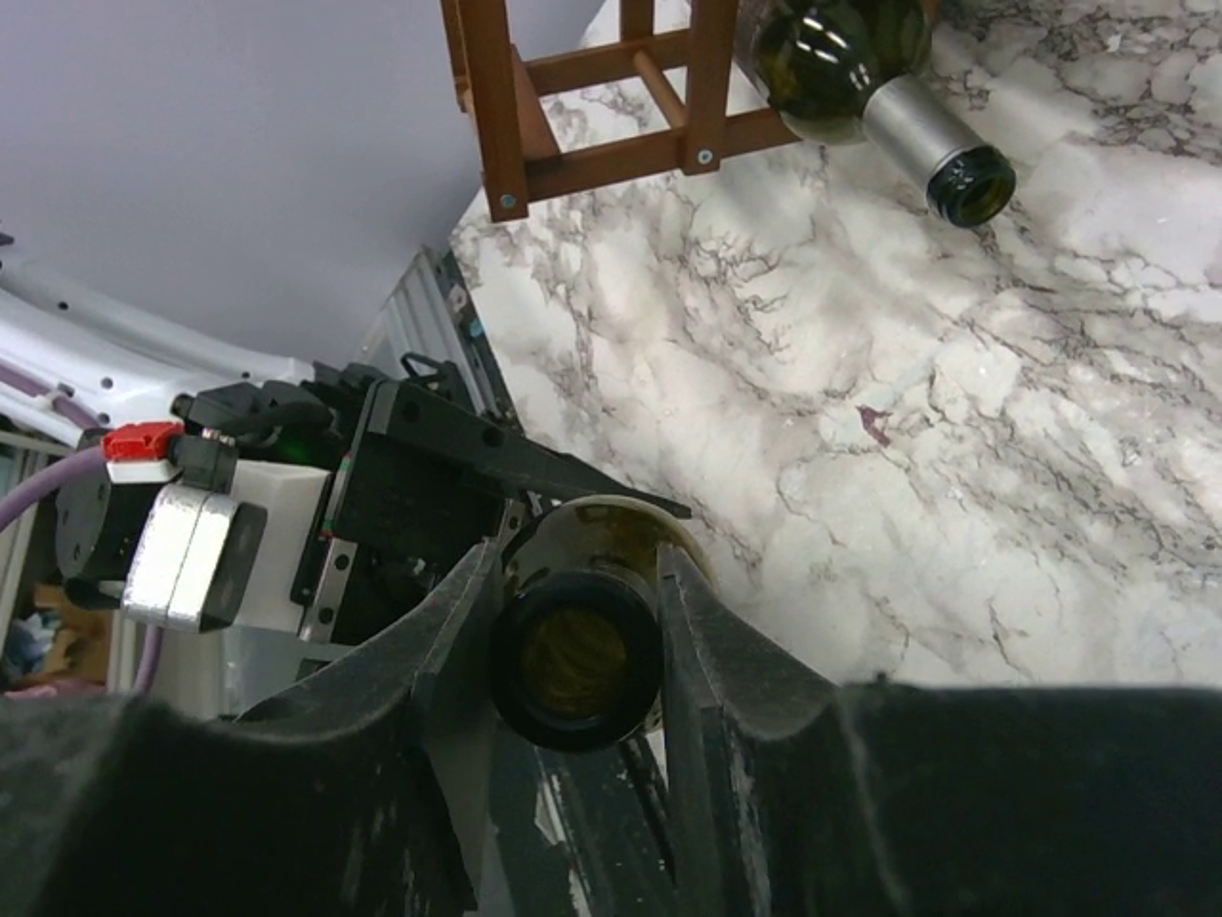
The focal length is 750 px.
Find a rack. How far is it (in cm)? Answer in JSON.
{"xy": [499, 86], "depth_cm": 33.1}
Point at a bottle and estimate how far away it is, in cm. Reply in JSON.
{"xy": [837, 65], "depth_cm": 32.0}
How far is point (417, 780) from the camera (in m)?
0.066
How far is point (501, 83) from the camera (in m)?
0.330
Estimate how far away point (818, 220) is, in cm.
43.3
